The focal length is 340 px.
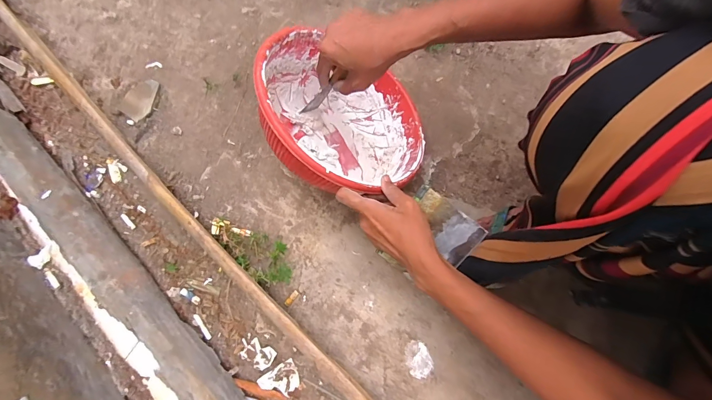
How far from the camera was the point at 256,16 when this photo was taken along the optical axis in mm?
639

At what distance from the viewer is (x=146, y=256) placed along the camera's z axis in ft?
1.755

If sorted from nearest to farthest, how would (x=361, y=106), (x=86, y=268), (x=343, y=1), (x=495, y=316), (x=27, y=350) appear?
(x=495, y=316), (x=27, y=350), (x=86, y=268), (x=361, y=106), (x=343, y=1)

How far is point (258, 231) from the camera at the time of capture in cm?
54.2

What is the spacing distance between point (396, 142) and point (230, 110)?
0.298 m

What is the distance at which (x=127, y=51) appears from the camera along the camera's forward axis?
0.614 m

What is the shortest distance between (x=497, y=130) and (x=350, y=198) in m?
0.347

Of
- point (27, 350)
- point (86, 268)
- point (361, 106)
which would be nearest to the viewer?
point (27, 350)

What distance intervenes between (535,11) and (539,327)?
1.039 feet

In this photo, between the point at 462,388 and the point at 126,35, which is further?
the point at 126,35

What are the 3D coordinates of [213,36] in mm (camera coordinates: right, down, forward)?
(-265, -305, 632)

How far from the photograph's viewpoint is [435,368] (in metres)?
0.509

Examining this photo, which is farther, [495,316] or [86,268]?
[86,268]

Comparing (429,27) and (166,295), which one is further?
(166,295)

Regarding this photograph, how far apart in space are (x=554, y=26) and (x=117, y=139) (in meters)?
0.590

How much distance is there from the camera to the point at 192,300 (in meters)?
0.510

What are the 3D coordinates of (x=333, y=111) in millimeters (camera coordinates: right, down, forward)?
(-38, -151, 575)

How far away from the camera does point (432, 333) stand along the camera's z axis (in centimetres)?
52.1

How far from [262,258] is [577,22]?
0.502m

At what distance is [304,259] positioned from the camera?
54.0 cm

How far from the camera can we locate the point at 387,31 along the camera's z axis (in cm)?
36.4

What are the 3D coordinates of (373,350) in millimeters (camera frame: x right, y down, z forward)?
(27, 229, 515)

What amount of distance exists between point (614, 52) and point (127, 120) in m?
0.665
